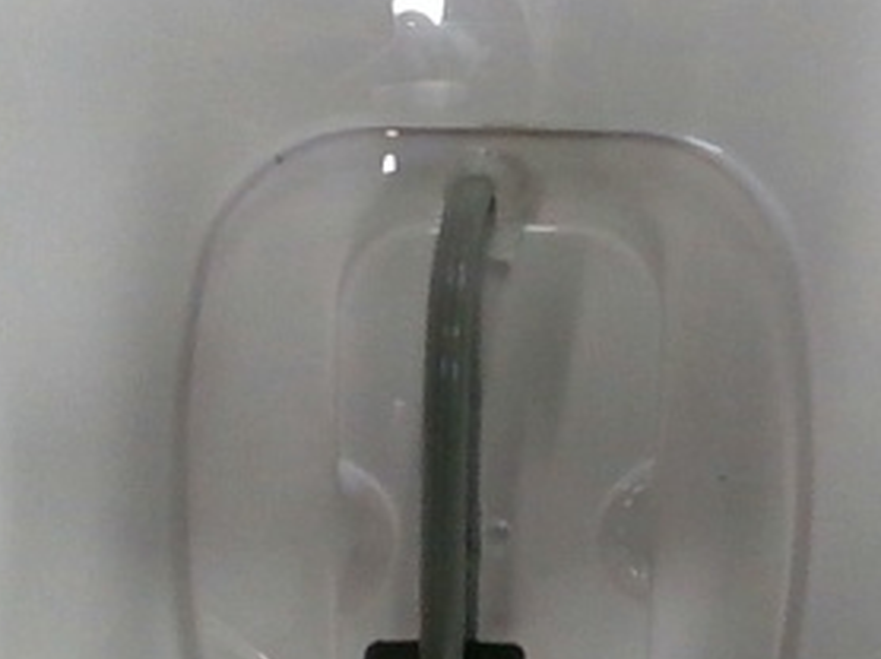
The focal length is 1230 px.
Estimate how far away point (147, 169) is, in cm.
18.7
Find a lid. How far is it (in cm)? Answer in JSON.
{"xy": [312, 400], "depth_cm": 19.2}
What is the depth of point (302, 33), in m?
0.19
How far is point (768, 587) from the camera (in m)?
0.20
